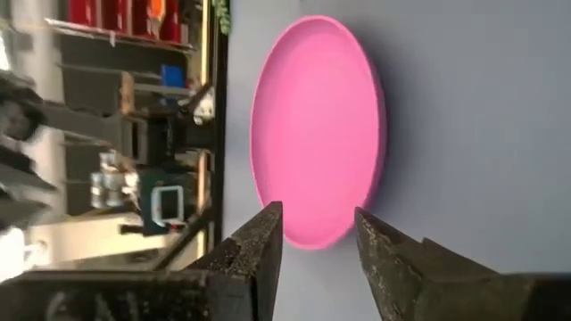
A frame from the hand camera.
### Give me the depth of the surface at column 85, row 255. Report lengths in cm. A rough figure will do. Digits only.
403

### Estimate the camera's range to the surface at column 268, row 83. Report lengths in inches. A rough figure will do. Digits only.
12

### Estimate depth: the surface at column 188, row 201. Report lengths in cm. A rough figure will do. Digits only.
258

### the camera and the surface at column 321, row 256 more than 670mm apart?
No.

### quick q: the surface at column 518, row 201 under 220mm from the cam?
Yes.

